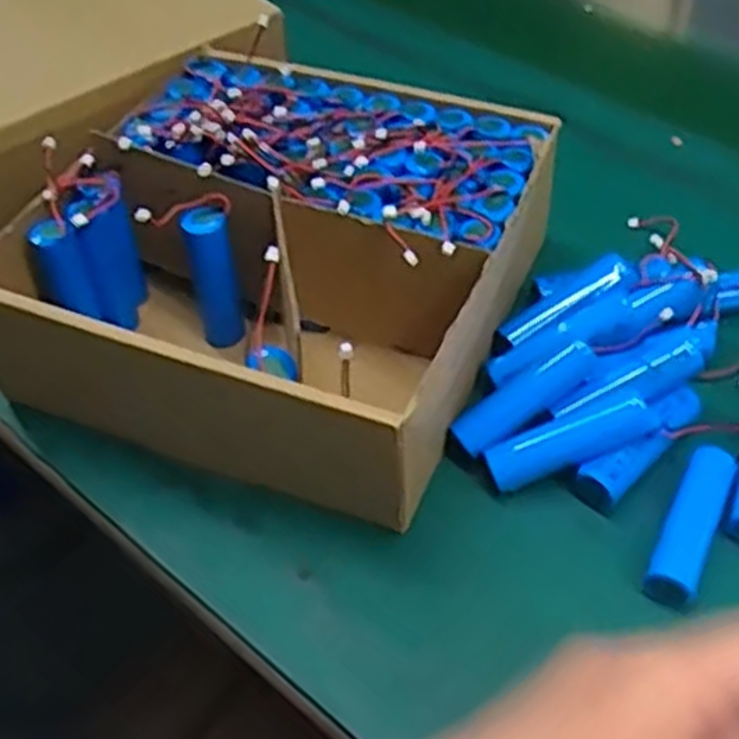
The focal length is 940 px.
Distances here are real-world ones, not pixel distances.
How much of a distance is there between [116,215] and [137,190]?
3.2cm

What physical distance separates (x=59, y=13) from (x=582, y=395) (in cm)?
42.4

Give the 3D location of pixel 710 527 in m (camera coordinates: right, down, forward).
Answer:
(0.131, 0.061, 0.355)

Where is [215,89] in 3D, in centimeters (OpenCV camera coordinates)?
(-7.3, -13.3, 45.6)

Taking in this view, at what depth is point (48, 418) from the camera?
0.433m

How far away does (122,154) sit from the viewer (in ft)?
1.356

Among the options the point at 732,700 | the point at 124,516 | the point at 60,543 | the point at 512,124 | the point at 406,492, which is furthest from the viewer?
the point at 60,543

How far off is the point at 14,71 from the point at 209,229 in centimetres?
27.9

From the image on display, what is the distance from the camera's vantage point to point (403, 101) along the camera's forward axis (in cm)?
46.0

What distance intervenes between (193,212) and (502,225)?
130 millimetres

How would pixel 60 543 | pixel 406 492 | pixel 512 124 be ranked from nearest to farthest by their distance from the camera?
pixel 406 492
pixel 512 124
pixel 60 543

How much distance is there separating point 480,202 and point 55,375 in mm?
201

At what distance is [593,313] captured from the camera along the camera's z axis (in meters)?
0.401

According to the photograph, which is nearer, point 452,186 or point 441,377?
point 441,377

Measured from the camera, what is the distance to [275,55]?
477mm

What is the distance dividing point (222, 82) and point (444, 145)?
11.7cm

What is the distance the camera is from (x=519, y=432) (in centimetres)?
38.1

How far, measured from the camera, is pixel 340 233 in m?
0.398

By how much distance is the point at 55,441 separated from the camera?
41.9cm

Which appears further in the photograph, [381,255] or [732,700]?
[381,255]

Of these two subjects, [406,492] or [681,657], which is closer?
[681,657]

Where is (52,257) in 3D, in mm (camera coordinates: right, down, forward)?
(-133, -47, 403)

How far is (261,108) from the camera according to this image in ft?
1.476
